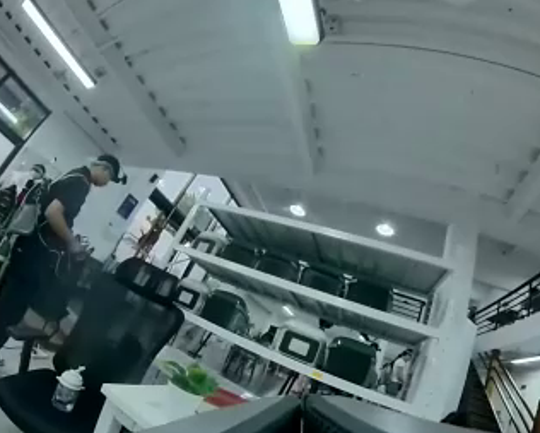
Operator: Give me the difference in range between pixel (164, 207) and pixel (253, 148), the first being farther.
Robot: 322 centimetres.
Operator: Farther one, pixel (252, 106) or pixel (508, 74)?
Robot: Pixel (252, 106).
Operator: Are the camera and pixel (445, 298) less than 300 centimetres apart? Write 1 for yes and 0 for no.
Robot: 1
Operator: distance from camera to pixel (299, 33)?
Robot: 142 centimetres.
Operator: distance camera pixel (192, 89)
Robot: 280 centimetres.
